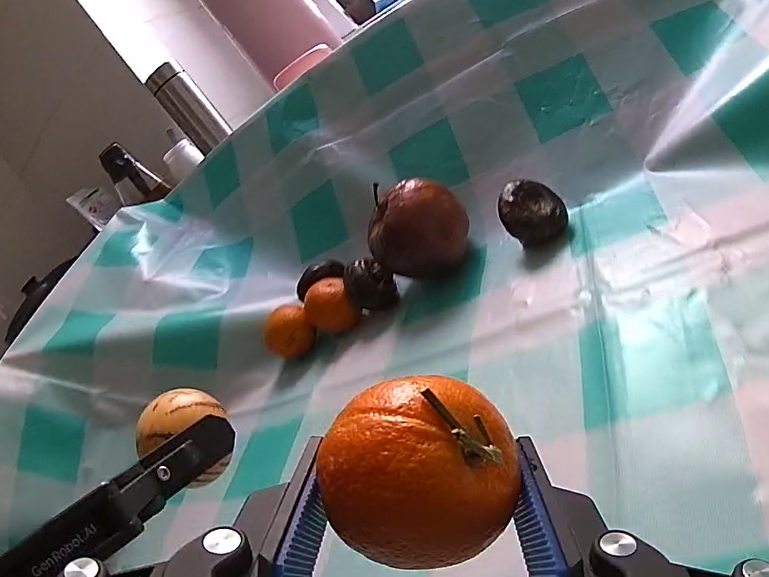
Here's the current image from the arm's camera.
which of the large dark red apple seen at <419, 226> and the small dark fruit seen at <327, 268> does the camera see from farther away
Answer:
The small dark fruit is further.
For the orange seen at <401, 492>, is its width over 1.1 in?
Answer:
yes
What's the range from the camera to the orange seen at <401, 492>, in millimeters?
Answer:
88 mm or so.
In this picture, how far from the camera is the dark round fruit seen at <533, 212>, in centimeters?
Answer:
The dark round fruit seen at <533, 212> sits about 26.5 cm away.
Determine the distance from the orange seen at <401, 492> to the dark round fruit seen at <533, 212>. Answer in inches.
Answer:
I get 8.4 in.
